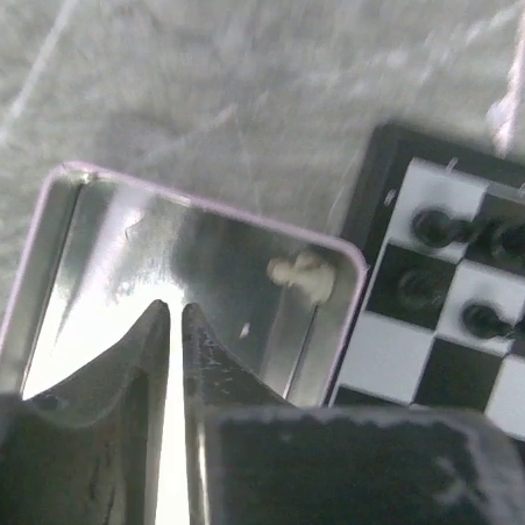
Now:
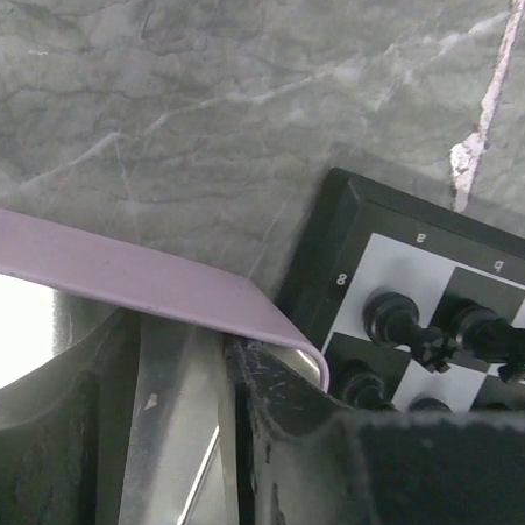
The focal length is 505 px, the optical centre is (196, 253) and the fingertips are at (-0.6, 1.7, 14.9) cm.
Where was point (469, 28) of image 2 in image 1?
[491, 18]
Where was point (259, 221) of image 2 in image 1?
[338, 166]
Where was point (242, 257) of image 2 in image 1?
[326, 194]
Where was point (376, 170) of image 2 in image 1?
[427, 125]
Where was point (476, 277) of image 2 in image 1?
[504, 200]
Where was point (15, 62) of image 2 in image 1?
[172, 65]
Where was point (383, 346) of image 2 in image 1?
[429, 249]
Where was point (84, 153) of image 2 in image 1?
[214, 120]
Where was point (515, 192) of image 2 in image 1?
out of view
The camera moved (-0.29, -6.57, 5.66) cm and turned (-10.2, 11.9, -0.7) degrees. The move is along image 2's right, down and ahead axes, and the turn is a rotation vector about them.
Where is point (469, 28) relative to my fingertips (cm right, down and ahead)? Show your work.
Match in image 1: (491, 18)
Lens distortion: small
With the camera's turn undone = (491, 18) rotated by (10.2, -11.9, 0.7) degrees = (388, -69)
Disparity in y = -69 - 28 = -97 px
Pixels from centre = -69 - 253 = -322 px
Depth = (focal length * move down - pixels from centre * move ahead) / disparity = (505 * (-6.57) - (-322) * 5.66) / (-97) = (-3317.85 - (-1822.52)) / (-97) = -1495.33 / (-97) = 15.4 cm
Right of the camera: about 8.4 cm
Down from the camera: about -7.0 cm
From the fingertips = (right, down, depth) - fingertips = (8.4, -7.0, 15.4) - (-0.6, 1.7, 14.9) = (9.0, -8.7, 0.5) cm
Between the fingers? no
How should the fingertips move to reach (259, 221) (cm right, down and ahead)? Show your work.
Match in image 1: (338, 166)
Lens distortion: small
With the camera's turn undone = (338, 166) rotated by (10.2, -11.9, 0.7) degrees = (235, 75)
Disparity in y = 75 - 221 = -146 px
Pixels from centre = 75 - 253 = -178 px
Depth = (focal length * move down - pixels from centre * move ahead) / disparity = (505 * (-6.57) - (-178) * 5.66) / (-146) = (-3317.85 - (-1007.48)) / (-146) = -2310.37 / (-146) = 15.8 cm
Right of the camera = (x - centre x) * depth / focal length = (259 - 196) * 15.8 / 505 = 2.0 cm
Down from the camera = (y - centre y) * depth / focal length = (221 - 253) * 15.8 / 505 = -1.0 cm
From the fingertips = (right, down, depth) - fingertips = (2.0, -1.0, 15.8) - (-0.6, 1.7, 14.9) = (2.6, -2.7, 0.9) cm
Between the fingers? no
